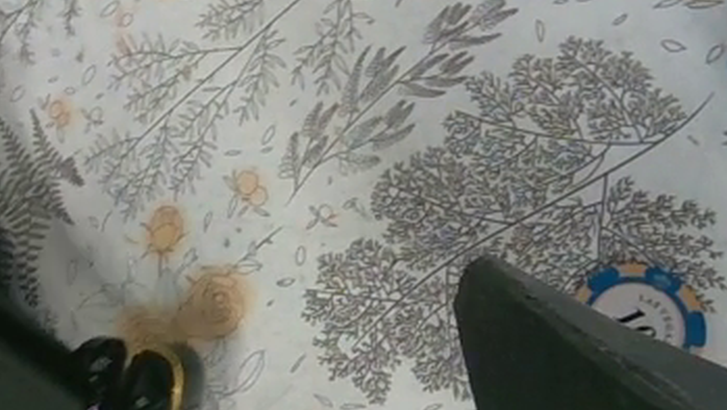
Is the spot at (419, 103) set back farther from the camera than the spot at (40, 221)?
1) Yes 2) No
2
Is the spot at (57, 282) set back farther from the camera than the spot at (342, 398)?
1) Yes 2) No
1
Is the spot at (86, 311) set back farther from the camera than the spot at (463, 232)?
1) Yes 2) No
1
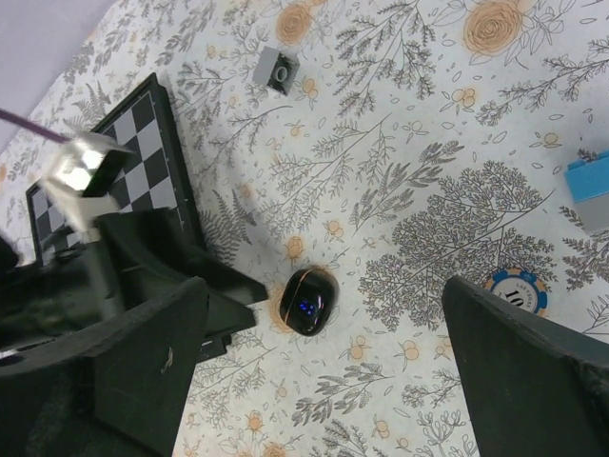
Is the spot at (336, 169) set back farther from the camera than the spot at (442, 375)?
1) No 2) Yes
2
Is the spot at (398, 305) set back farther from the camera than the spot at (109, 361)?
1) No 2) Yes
2
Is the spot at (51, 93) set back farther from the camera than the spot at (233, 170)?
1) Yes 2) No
1
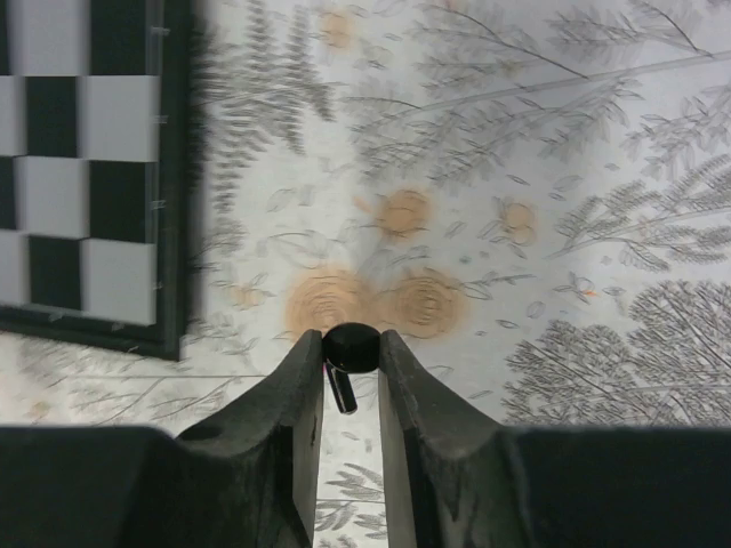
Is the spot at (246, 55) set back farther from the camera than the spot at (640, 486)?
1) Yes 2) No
1
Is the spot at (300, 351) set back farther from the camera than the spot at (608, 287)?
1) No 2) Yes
1
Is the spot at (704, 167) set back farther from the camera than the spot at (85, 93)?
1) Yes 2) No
2
